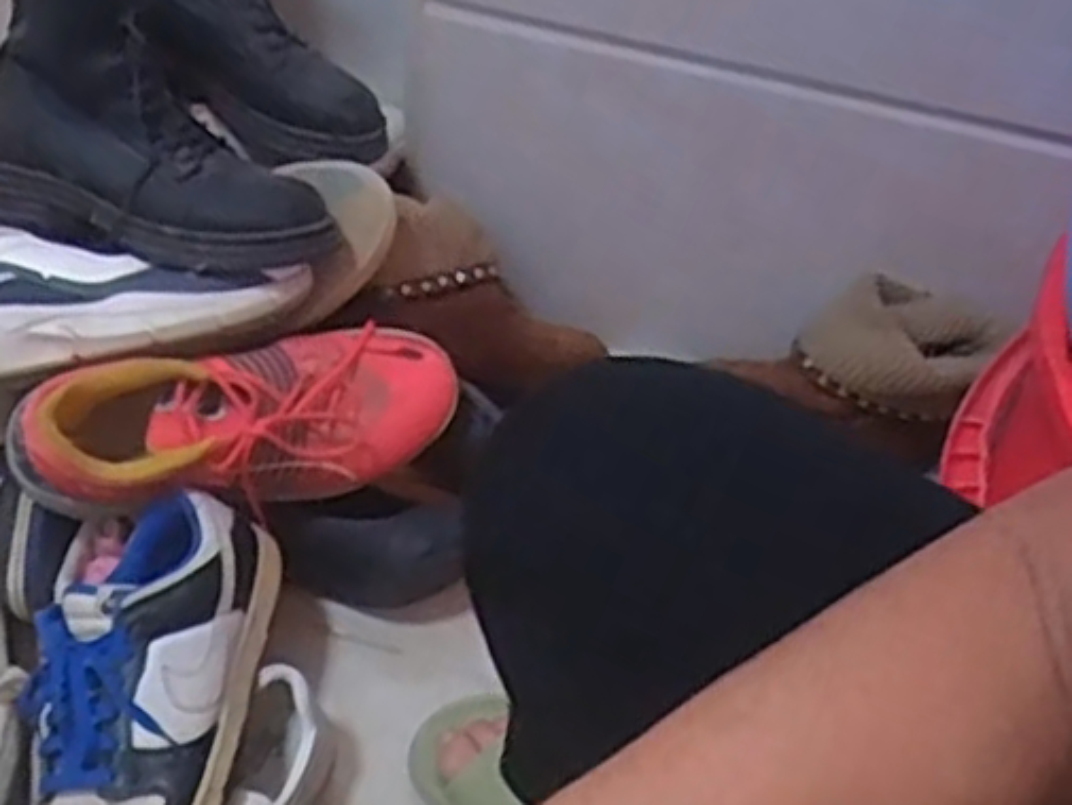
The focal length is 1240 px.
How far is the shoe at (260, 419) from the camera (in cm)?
79.3
